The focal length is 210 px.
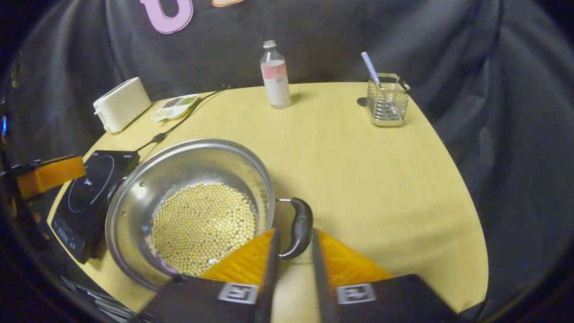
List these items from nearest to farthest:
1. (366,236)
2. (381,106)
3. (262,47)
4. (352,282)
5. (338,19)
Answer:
(352,282) → (366,236) → (381,106) → (338,19) → (262,47)

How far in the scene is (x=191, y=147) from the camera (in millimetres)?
302

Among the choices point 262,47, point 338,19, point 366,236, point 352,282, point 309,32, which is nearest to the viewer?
point 352,282

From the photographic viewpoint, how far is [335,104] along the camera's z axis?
484mm

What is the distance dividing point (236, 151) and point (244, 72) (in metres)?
0.481

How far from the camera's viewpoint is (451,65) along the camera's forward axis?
0.427 m

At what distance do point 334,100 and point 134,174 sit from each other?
49.8 cm

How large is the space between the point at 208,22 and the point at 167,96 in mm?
421

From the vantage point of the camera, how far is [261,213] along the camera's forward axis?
9.96 inches

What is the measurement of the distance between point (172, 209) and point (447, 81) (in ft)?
2.888

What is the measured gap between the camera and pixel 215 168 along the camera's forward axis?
312mm

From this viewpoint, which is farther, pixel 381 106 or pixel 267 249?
pixel 381 106

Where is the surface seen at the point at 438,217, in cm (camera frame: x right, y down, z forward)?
(21.9, 9.9, 22.4)

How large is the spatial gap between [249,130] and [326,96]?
24.2cm

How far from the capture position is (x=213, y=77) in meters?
0.646

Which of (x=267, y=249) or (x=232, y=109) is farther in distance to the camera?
(x=232, y=109)

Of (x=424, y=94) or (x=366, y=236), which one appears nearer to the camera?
(x=366, y=236)

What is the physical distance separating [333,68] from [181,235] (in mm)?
636

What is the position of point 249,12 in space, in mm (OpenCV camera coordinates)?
(-124, -503, 436)

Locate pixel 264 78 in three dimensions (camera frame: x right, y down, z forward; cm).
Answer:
(-5.7, -22.9, 45.2)

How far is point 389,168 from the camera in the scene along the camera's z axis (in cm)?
31.0

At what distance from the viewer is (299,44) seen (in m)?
0.514

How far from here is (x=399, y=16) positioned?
0.365 metres
